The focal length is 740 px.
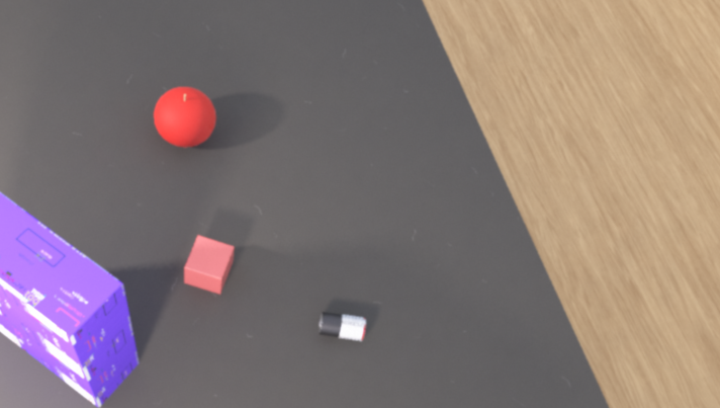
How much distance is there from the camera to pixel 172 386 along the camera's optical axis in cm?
78.6

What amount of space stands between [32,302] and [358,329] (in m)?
0.363

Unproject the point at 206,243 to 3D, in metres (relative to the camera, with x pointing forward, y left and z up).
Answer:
(0.829, 0.172, -0.044)

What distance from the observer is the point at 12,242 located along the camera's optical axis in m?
0.607

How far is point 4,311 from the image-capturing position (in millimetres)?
671

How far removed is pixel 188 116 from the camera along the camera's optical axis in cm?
88.3

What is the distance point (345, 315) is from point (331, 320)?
21 mm

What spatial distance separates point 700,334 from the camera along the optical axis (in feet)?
5.514

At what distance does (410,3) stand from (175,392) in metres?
0.680

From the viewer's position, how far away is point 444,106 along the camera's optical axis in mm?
1052

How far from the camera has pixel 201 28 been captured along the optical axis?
1036 mm

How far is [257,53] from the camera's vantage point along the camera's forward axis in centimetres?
103.4

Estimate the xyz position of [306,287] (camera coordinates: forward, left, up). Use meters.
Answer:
(0.873, 0.063, -0.098)

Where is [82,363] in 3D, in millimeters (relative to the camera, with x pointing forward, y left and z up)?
(639, 241, -139)

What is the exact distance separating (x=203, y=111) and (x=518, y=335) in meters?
0.468

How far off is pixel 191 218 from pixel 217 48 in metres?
0.270

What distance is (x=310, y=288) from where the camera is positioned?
0.873 m
